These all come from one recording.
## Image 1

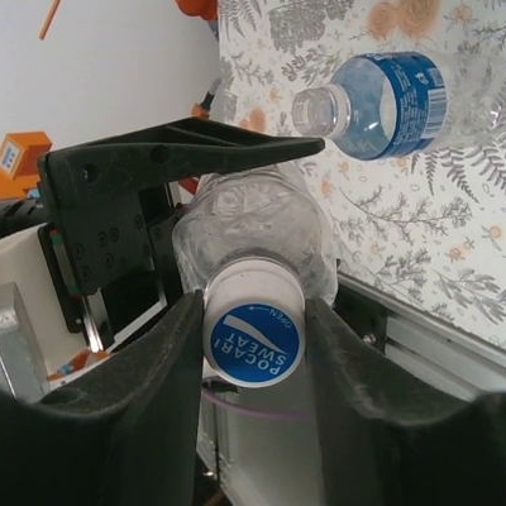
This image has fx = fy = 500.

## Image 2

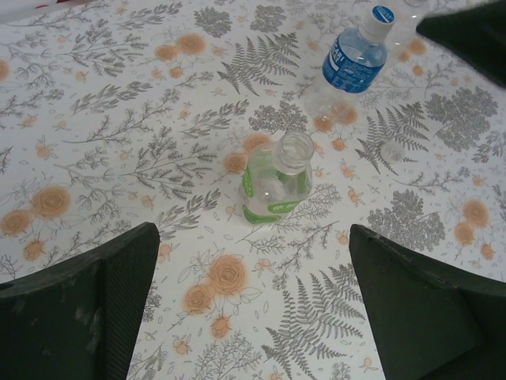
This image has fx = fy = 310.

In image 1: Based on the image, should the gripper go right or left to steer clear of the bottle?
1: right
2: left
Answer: 2
